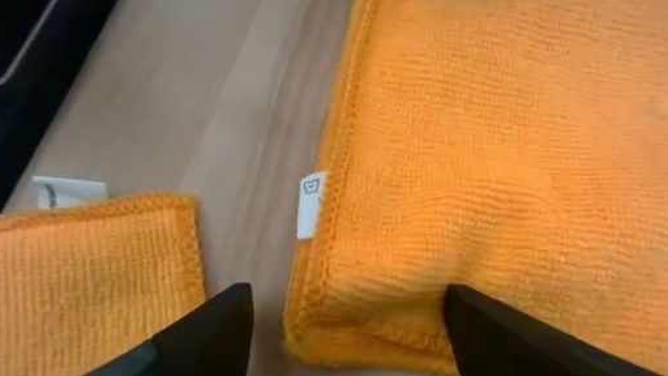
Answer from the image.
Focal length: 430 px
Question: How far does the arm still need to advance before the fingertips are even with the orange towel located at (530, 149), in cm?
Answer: around 2.8 centimeters

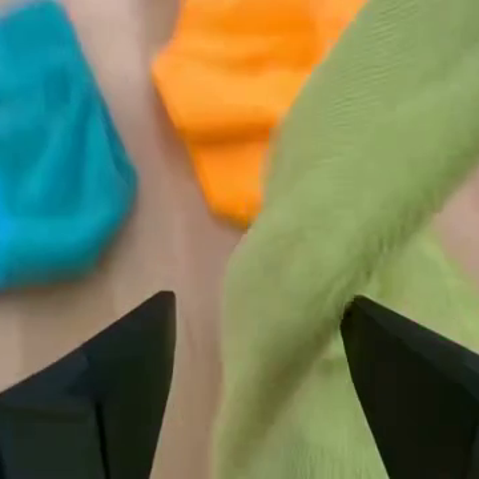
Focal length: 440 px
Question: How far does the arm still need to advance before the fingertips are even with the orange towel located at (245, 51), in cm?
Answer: around 25.1 centimeters

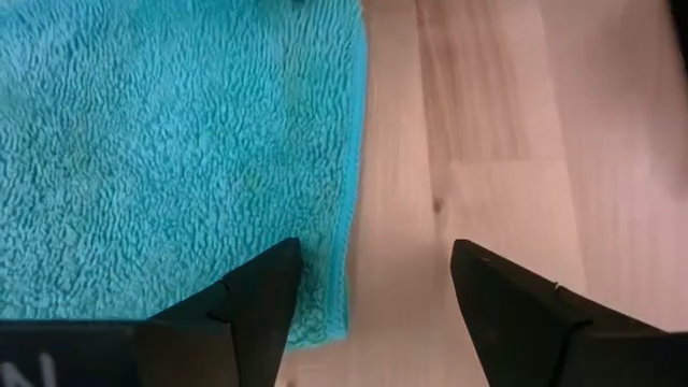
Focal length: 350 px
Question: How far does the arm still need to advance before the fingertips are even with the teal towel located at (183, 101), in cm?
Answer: around 3.0 centimeters

